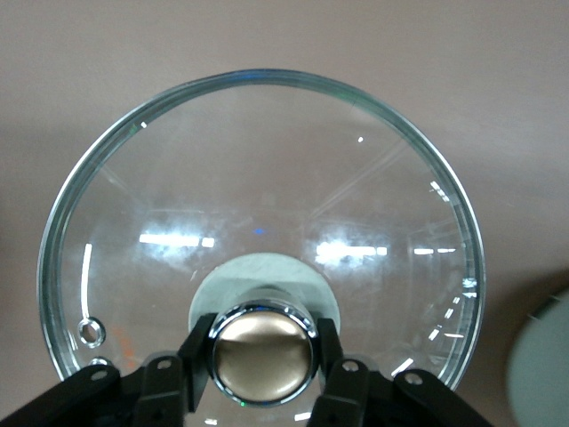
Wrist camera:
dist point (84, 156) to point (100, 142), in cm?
Point (100, 142) lies at a distance from point (84, 156) of about 1.0 cm.
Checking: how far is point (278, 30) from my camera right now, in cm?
Point (278, 30) appears at a camera distance of 34.7 cm.
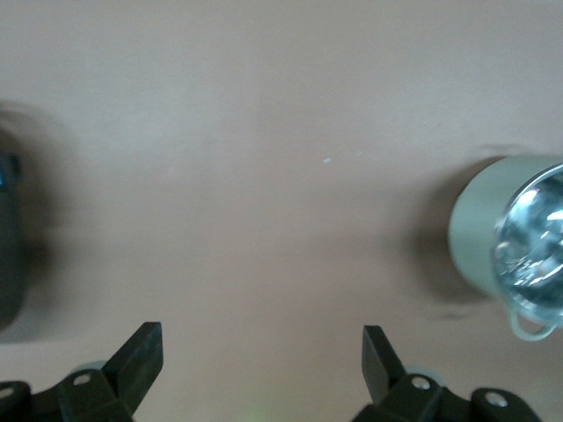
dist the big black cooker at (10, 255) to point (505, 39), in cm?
Point (505, 39) lies at a distance from the big black cooker at (10, 255) of about 84.2 cm.
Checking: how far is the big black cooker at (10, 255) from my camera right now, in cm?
The big black cooker at (10, 255) appears at a camera distance of 50.7 cm.
